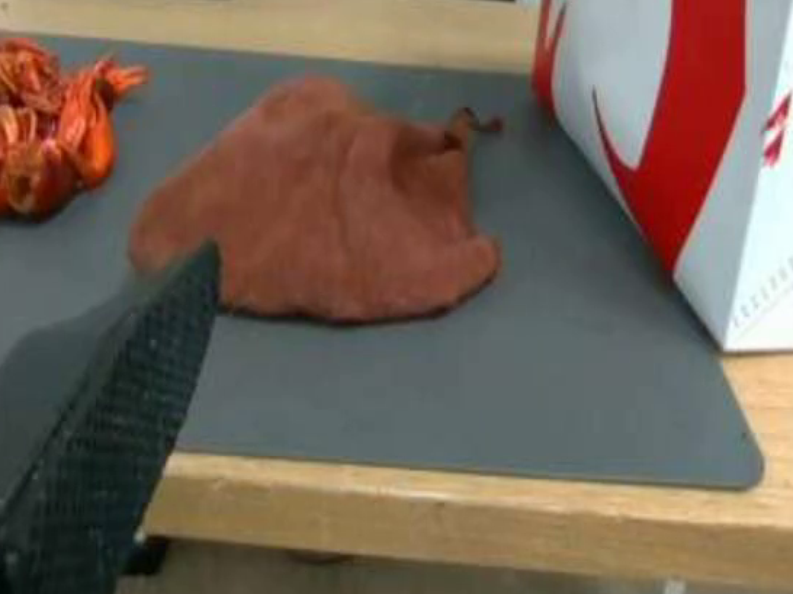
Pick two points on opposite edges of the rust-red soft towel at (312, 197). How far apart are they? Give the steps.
Physical span ~ 15.3 cm
Edge pixels: (160, 186), (470, 210)
Apparent span = sqrt((470 - 160)**2 + (210 - 186)**2) = 311 px
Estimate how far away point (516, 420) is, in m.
0.26
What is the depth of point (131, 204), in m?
0.37
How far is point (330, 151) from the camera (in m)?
0.34
